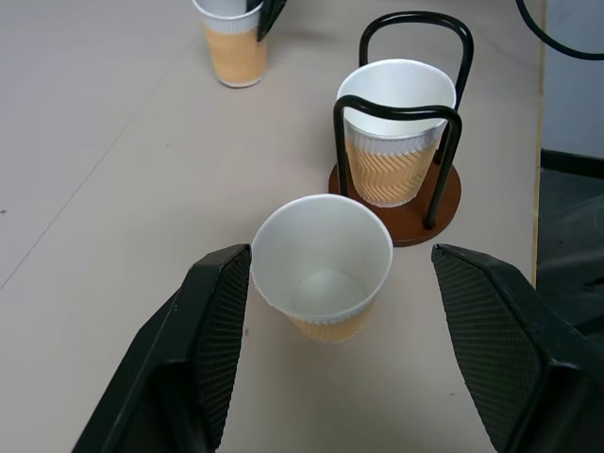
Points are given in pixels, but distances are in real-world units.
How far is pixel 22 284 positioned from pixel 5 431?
11.7 centimetres

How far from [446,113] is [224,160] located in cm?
22.2

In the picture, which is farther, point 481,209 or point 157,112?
point 157,112

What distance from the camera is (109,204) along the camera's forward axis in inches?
13.81

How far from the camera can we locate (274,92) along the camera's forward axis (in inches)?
15.53

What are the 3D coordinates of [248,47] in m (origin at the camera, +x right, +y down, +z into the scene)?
(-0.054, -0.182, 0.371)

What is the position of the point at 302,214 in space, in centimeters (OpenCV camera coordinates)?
(0.0, -0.9, 22.8)

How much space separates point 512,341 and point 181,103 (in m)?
0.414

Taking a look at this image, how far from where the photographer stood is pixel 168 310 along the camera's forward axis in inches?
2.73

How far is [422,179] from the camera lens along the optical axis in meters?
0.282

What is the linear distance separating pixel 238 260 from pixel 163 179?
0.295m

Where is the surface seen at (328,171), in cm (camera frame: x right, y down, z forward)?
(2.3, -5.1, 33.4)

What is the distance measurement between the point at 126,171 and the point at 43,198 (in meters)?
0.088

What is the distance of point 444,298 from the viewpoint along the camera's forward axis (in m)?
0.101

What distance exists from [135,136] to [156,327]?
0.378 metres

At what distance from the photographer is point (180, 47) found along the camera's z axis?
18.10 inches

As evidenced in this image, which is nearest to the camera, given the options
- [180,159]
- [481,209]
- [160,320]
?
[160,320]

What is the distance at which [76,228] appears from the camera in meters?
0.342

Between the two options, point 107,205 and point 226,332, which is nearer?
point 226,332

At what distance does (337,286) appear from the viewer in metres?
0.276

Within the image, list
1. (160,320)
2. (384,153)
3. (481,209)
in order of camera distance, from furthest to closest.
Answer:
(481,209)
(384,153)
(160,320)

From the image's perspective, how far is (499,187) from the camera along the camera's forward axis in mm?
304
